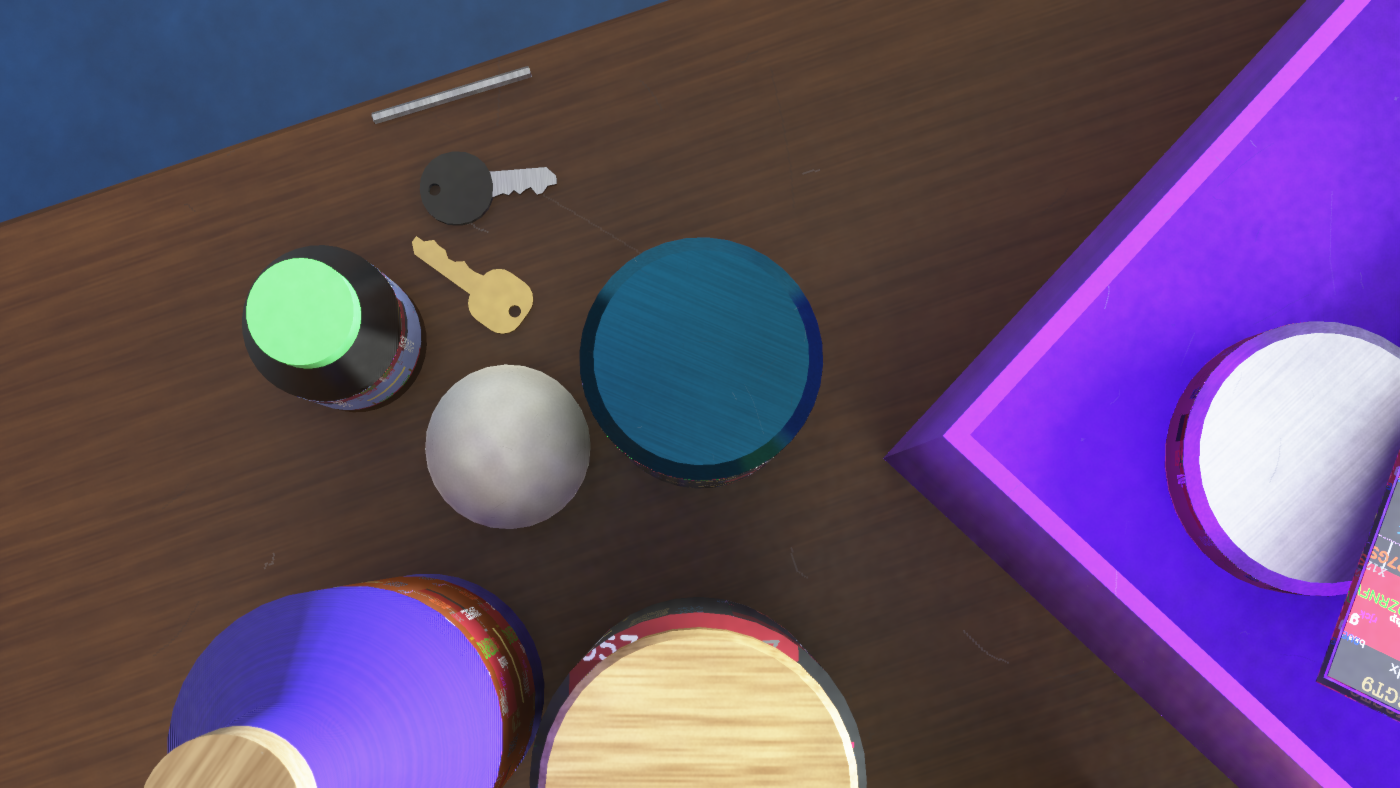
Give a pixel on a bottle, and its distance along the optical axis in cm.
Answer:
(333, 330), 59.9 cm

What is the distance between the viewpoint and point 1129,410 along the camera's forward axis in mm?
696

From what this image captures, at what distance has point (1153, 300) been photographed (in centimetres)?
69.8

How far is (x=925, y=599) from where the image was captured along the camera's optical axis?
27.36 inches

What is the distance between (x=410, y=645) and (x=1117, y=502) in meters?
0.28

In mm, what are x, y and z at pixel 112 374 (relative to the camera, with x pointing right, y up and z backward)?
(-191, 6, -699)

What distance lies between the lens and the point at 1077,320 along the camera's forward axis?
69.8 centimetres

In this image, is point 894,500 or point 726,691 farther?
point 894,500

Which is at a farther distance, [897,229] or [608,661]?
[897,229]

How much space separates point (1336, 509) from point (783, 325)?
0.650 ft

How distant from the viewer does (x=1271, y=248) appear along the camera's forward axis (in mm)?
699

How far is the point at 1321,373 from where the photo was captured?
0.66 meters

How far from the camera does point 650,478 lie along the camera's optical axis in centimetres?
69.7

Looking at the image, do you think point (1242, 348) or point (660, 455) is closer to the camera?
point (660, 455)

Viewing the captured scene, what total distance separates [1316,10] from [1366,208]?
0.366 feet

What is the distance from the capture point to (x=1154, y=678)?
0.61 m

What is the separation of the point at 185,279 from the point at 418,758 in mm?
274

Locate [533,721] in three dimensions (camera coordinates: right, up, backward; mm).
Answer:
(-51, -99, -652)
